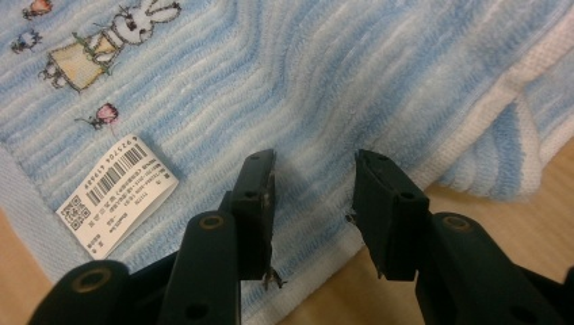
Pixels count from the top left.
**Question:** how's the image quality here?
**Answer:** Lighting is fairly even and a bit dim, and the image is slightly soft but clear enough to make things out.

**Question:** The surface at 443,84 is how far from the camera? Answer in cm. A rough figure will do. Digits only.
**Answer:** 10

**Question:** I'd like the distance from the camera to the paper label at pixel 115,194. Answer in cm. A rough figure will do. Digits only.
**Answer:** 11

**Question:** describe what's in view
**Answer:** A blue and white striped towel-like cloth with an embroidered rabbit and a white barcode label lies on a wood-look surface, with black gripper fingers in front of it.

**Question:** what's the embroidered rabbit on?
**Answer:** the blue and white striped cloth

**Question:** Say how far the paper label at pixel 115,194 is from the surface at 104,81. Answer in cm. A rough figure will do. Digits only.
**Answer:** 5

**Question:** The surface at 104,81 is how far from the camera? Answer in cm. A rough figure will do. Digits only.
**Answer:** 12

